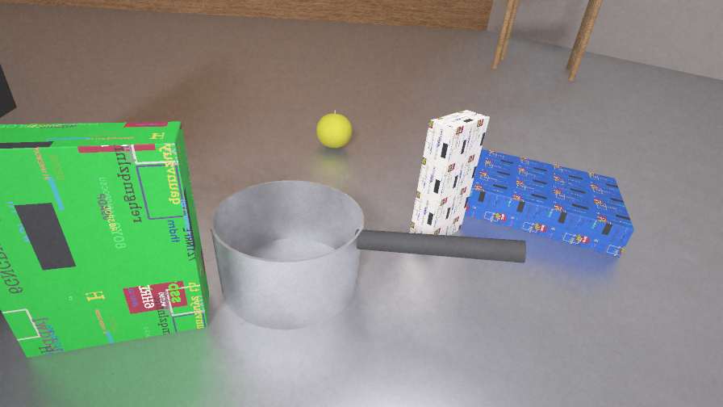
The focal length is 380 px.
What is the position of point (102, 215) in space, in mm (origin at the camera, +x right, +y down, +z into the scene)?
(-211, 10, 306)

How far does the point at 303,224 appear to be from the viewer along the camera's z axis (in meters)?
0.530

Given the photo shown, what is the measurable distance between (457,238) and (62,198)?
1.125ft

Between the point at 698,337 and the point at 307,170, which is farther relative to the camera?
the point at 307,170

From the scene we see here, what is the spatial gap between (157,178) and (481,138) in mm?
404

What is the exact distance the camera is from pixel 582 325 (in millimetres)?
445

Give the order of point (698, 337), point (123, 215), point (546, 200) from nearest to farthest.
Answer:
point (123, 215) → point (698, 337) → point (546, 200)

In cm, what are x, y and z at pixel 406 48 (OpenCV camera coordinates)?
(28.5, -98.3, 238.6)

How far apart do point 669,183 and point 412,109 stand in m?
0.682

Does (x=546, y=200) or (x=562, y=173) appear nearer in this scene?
(x=546, y=200)

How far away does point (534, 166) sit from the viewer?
2.373ft

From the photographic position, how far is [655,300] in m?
0.496

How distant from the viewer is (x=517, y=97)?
1461 millimetres

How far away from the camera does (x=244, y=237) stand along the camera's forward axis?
495 millimetres

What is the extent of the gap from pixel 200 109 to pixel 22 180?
2.632ft

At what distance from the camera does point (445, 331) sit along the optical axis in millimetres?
421

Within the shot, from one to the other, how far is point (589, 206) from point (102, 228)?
2.122ft

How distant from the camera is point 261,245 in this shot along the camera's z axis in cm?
52.1

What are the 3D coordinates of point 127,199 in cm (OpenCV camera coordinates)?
(-19.0, -0.3, 30.5)

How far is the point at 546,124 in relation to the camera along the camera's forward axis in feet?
3.824

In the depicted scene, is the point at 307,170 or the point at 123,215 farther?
the point at 307,170

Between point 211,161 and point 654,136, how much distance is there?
1265 millimetres

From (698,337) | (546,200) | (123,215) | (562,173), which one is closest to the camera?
(123,215)
